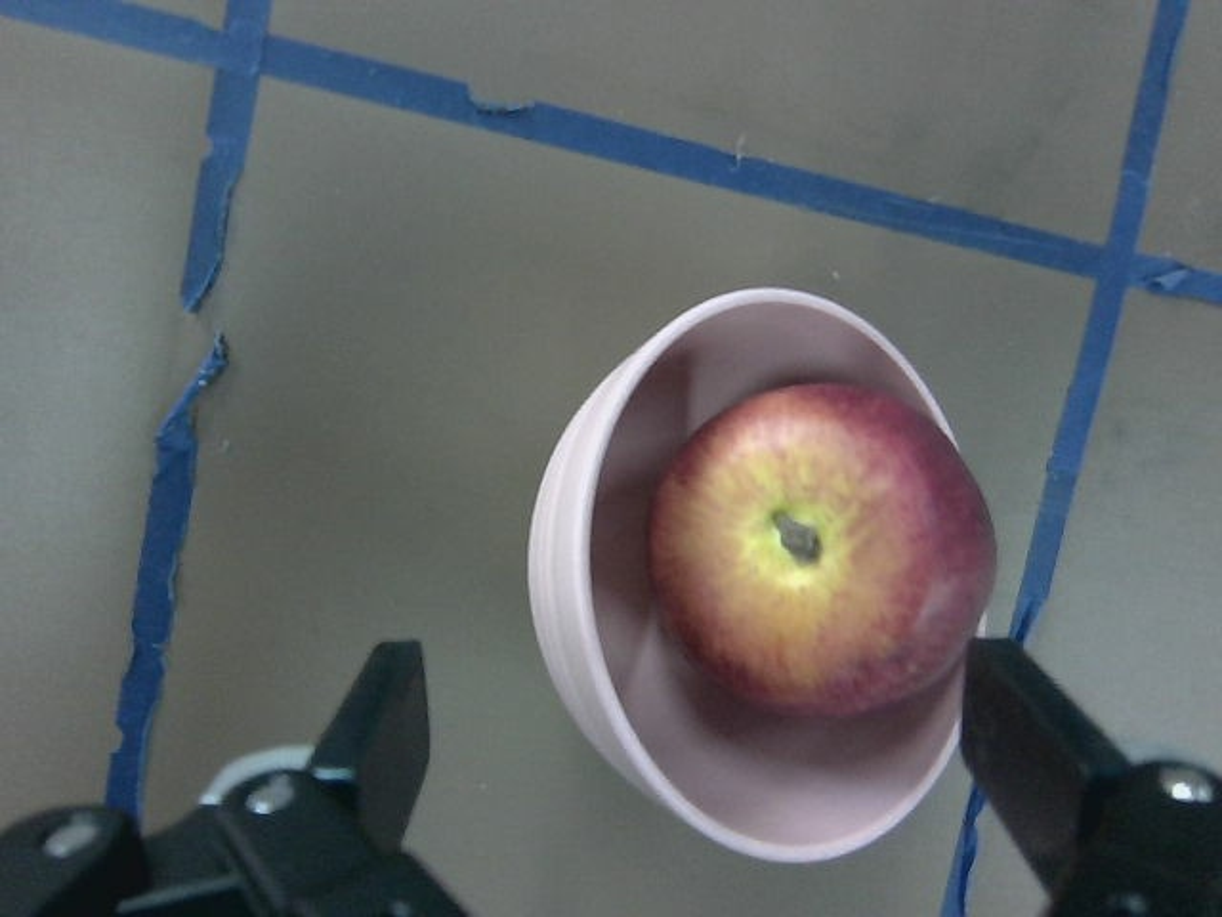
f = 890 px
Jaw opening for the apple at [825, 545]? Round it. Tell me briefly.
Best guess: 7 cm.
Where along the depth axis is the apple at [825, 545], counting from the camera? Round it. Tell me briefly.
19 cm from the camera.
